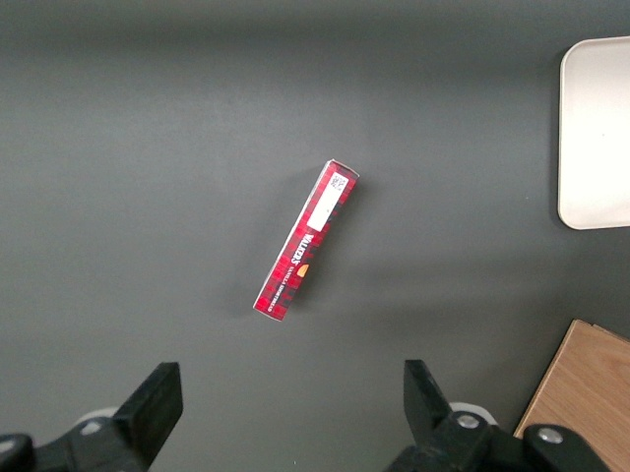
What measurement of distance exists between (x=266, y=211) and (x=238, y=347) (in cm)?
21.4

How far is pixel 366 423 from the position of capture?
0.611 meters

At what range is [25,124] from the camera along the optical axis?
53.6cm

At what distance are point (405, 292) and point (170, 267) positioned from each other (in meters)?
0.353

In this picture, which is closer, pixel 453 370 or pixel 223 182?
pixel 223 182

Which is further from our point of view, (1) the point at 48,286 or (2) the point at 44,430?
(2) the point at 44,430

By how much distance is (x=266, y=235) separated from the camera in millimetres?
563

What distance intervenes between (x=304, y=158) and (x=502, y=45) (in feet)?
1.031

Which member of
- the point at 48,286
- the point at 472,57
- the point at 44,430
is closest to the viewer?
the point at 472,57

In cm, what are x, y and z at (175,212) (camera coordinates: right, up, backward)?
(-20.7, 4.1, -55.6)

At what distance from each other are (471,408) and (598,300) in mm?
258

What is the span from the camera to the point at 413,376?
4.99 inches

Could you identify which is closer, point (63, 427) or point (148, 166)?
point (148, 166)

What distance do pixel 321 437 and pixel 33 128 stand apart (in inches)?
24.86

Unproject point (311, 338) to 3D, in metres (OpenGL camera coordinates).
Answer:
(-0.010, -0.150, -0.586)

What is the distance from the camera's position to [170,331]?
584 mm

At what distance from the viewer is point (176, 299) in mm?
576

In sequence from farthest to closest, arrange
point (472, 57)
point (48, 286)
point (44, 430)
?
point (44, 430), point (48, 286), point (472, 57)

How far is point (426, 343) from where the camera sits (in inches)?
23.25

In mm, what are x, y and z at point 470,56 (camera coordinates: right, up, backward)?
(211, 256, -525)

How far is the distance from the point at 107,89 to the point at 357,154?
14.22 inches

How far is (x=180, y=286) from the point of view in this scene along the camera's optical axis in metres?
0.573

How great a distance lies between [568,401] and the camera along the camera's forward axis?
1.780ft
